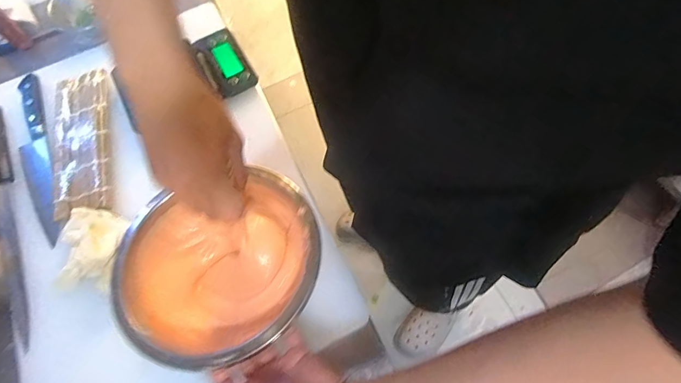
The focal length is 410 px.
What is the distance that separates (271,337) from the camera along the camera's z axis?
16.03 inches

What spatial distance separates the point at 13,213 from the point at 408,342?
44.66 inches

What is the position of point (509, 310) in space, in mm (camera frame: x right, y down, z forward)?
(607, 424, 1459)

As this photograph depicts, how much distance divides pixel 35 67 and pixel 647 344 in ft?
3.093

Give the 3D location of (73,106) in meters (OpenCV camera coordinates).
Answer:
(-0.432, -0.138, 0.678)

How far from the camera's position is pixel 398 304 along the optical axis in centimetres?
150.8

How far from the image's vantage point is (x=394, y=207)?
49.3cm

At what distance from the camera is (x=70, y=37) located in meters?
0.767

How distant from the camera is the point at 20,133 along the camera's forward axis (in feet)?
2.226

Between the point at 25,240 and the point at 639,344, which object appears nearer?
the point at 639,344

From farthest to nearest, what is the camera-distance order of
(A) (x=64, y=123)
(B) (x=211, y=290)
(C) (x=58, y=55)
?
(C) (x=58, y=55), (A) (x=64, y=123), (B) (x=211, y=290)

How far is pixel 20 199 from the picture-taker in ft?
2.049

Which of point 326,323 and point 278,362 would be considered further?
point 326,323

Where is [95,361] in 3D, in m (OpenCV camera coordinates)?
(-0.308, 0.214, 0.536)

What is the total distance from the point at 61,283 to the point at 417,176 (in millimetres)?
485

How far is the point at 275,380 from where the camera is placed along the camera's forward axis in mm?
393

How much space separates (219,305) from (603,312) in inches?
15.41

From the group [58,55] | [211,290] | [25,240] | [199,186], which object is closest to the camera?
[199,186]

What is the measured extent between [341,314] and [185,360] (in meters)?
0.193

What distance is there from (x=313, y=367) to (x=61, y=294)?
0.379 meters

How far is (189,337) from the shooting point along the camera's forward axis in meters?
0.475

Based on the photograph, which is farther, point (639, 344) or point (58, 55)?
point (58, 55)

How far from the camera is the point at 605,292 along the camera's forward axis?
0.302m
